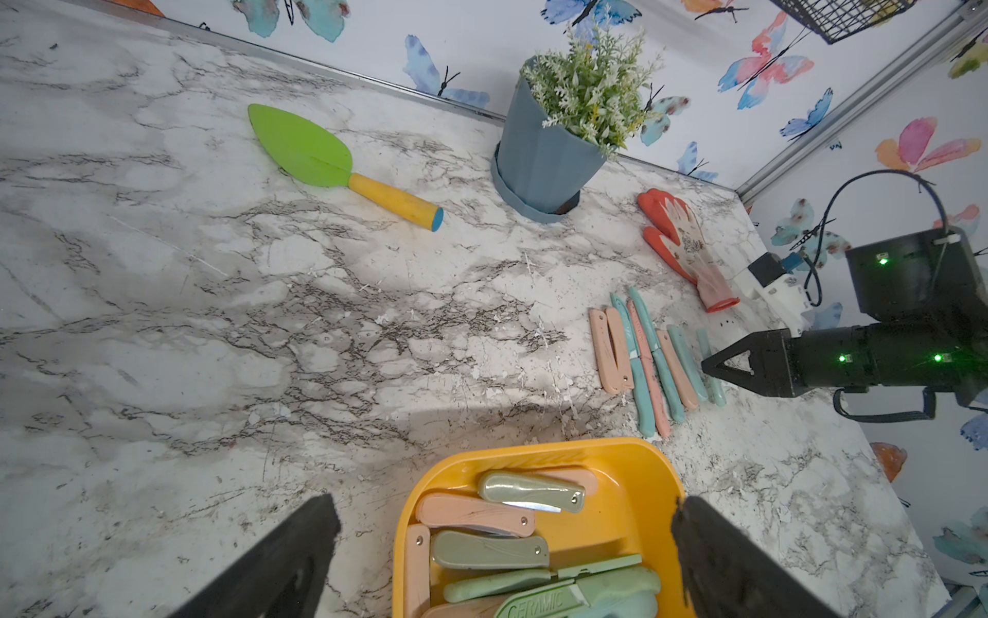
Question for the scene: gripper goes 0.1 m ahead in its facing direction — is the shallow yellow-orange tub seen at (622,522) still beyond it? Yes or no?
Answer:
Yes.
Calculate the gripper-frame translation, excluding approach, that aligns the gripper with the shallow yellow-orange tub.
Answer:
0.120 m right and 0.232 m down in the gripper's frame.
